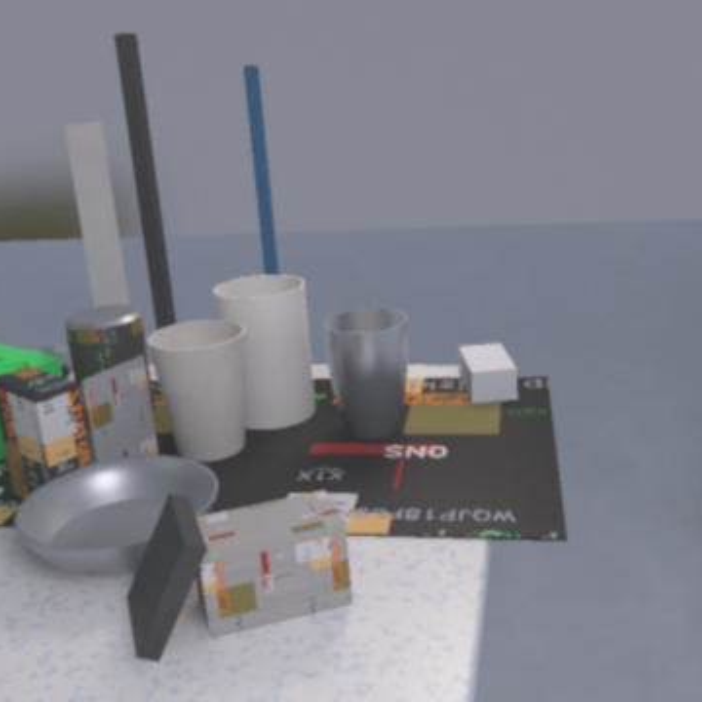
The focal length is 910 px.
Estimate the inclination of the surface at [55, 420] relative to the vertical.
Approximately 0 degrees.
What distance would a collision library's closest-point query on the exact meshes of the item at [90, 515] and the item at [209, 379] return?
Approximately 6 centimetres.
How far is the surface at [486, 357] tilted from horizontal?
Approximately 0 degrees.
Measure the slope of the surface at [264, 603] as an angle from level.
Approximately 90 degrees.
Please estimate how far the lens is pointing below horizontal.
Approximately 19 degrees.
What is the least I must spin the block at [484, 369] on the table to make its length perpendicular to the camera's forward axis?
Approximately 87 degrees.
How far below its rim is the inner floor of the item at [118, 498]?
Approximately 3 centimetres.
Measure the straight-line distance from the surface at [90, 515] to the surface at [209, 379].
Approximately 15 centimetres.
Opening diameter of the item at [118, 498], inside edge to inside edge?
Approximately 14 centimetres.
